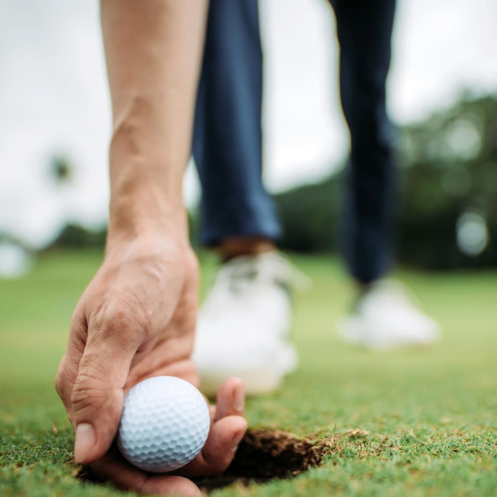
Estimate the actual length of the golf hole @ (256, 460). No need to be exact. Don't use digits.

one hundred thirteen millimetres

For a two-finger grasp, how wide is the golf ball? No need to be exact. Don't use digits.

forty-one millimetres

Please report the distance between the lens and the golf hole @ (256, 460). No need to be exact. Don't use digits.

three hundred sixteen millimetres

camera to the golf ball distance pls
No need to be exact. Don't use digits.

two hundred seventy-six millimetres

